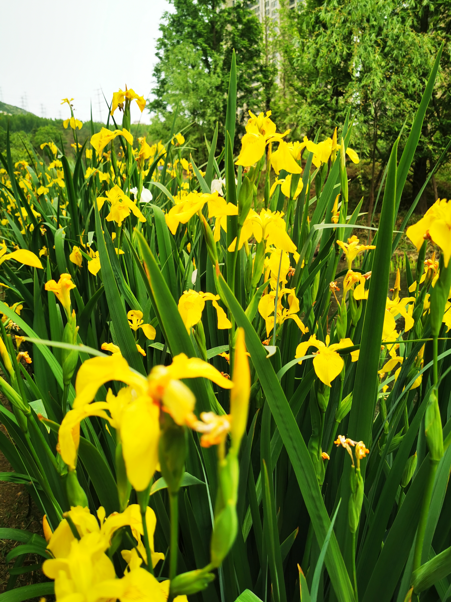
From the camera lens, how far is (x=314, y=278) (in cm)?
92

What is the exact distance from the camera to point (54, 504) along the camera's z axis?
535mm

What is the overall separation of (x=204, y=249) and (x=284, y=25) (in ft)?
50.7

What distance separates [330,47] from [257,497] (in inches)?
344

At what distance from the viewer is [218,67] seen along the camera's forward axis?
50.6 ft

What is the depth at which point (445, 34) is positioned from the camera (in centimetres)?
658

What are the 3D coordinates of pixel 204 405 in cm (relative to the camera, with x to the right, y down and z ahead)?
(-3, 14, 51)

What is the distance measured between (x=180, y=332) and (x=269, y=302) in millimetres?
400

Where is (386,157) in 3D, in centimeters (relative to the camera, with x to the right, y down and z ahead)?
(323, -289, 781)

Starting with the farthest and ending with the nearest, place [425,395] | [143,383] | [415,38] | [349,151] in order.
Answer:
[415,38]
[349,151]
[425,395]
[143,383]

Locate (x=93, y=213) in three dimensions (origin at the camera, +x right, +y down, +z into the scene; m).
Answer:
(-0.60, -0.40, 1.76)

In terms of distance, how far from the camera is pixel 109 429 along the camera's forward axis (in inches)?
26.0

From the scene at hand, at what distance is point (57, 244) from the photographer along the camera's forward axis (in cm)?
142

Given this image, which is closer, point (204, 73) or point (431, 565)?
point (431, 565)

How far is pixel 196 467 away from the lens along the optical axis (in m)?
0.59

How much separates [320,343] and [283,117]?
46.9 ft

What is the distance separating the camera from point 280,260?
2.23 ft

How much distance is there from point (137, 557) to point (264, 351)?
0.23m

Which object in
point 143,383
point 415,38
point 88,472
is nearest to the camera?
point 143,383

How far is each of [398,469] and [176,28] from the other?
20959 millimetres

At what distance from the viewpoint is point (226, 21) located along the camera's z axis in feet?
56.5

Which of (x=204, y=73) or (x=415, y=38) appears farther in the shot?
(x=204, y=73)

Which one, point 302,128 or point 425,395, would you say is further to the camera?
point 302,128
